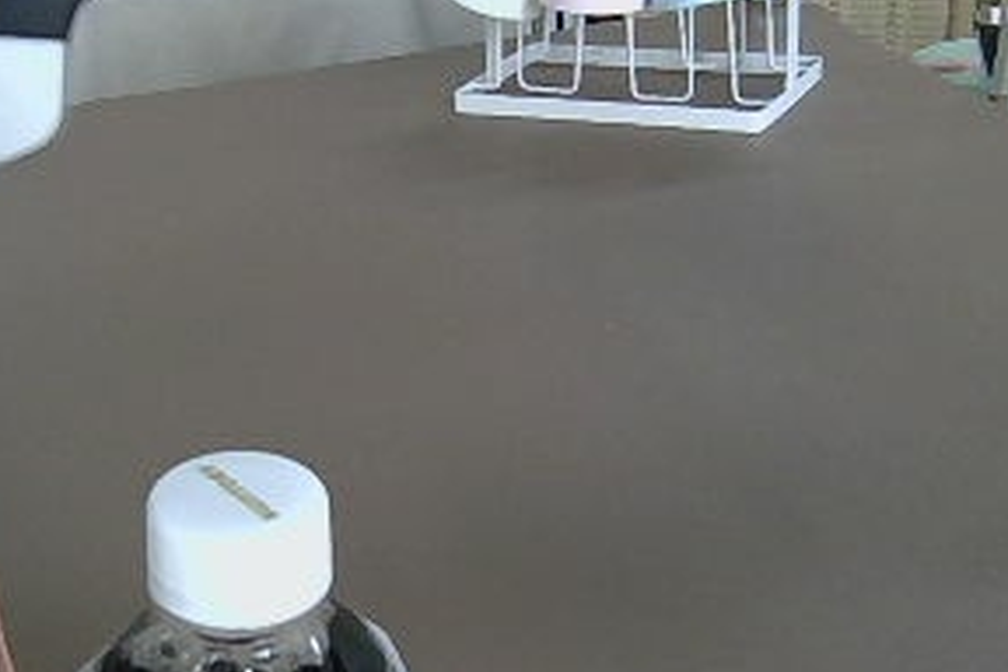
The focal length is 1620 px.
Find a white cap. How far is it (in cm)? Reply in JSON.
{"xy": [239, 519], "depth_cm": 25.7}
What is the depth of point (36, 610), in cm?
64.5
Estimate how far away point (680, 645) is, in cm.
57.9
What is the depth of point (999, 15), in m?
1.201
